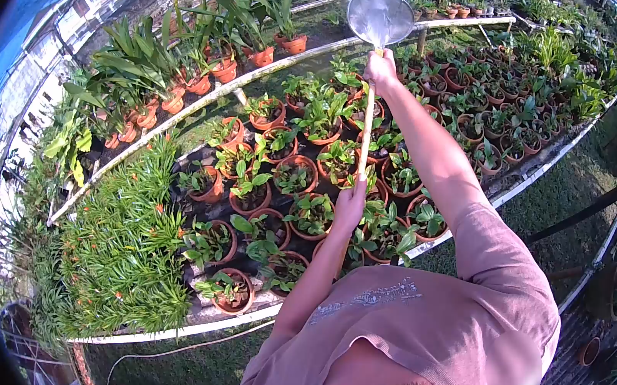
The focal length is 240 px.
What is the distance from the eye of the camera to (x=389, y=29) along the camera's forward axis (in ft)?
1.787

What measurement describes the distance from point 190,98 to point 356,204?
7.412ft

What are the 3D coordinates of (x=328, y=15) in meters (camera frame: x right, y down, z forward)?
(0.217, -2.429, 2.567)

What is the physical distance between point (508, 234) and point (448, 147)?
0.183m

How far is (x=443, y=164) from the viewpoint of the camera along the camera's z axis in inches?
13.59

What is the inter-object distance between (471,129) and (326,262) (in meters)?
0.884

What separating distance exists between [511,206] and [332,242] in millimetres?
1638

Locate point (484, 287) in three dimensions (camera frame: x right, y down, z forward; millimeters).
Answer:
(186, 106, 187)

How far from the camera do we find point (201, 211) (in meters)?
1.052

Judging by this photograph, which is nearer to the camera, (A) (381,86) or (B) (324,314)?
(B) (324,314)

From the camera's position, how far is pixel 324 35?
8.219 feet

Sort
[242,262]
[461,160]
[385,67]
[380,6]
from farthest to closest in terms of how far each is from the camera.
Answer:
[242,262] → [380,6] → [385,67] → [461,160]

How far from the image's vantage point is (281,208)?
1015 millimetres

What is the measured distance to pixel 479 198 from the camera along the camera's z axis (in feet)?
0.909

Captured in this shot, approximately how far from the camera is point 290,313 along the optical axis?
41.2 centimetres

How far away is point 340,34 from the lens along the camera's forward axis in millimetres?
2473

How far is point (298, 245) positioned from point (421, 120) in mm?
668

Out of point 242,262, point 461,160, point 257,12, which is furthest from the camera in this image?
point 257,12

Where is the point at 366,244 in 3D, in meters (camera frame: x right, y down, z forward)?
(0.184, 0.168, 0.727)

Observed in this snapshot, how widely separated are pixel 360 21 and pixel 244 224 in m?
0.736

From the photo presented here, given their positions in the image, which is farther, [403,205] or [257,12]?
[257,12]

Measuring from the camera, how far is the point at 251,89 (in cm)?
215.9

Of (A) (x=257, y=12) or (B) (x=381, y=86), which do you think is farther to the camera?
(A) (x=257, y=12)
